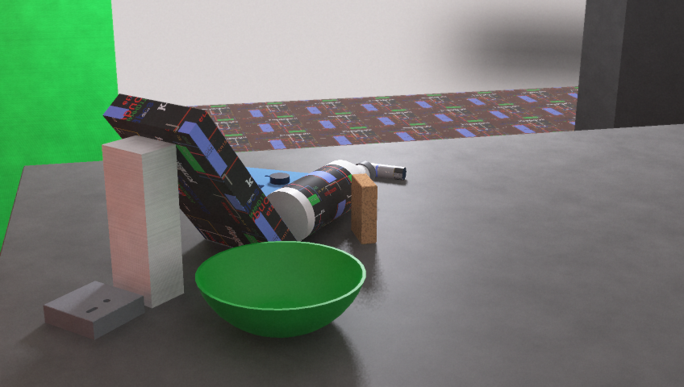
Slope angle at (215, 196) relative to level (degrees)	52
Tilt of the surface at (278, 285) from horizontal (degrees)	40
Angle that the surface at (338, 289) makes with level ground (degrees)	48
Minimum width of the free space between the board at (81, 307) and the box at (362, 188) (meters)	0.271
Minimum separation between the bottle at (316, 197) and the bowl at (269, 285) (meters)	0.096
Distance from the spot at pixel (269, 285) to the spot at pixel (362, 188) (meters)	0.176
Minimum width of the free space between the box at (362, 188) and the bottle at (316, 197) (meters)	0.013
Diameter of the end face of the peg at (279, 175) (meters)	0.027
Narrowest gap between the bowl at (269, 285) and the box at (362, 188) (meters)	0.125
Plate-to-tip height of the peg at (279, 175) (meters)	0.009
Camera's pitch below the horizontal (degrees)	19
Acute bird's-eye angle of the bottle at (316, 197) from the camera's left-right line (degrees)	61
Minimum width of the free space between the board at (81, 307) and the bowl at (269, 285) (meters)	0.060
